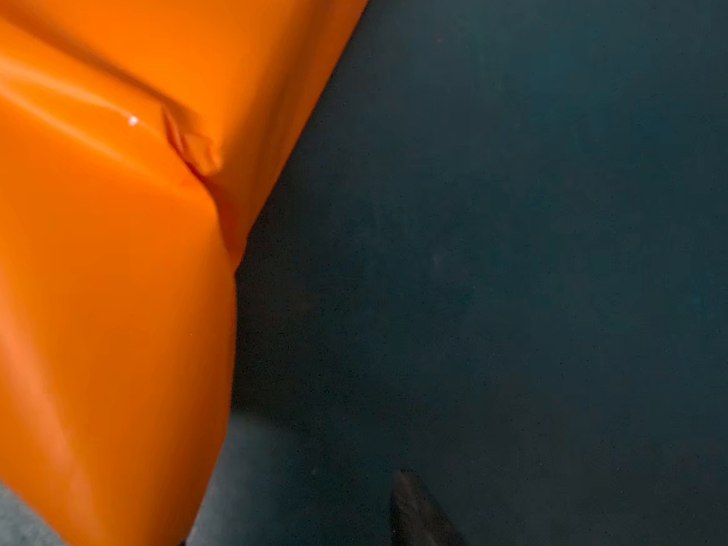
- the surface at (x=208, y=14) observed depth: 8.2 cm
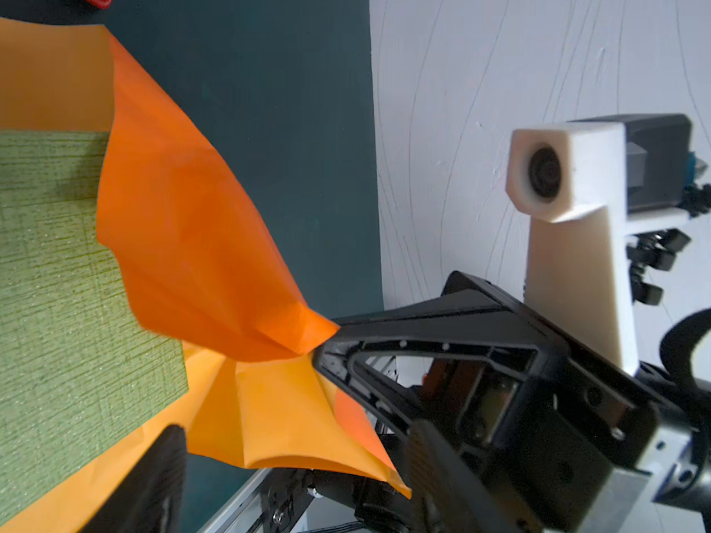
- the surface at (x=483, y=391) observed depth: 16.1 cm
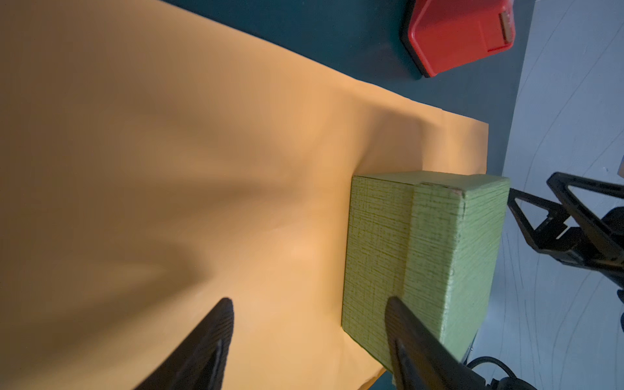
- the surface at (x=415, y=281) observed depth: 13.1 cm
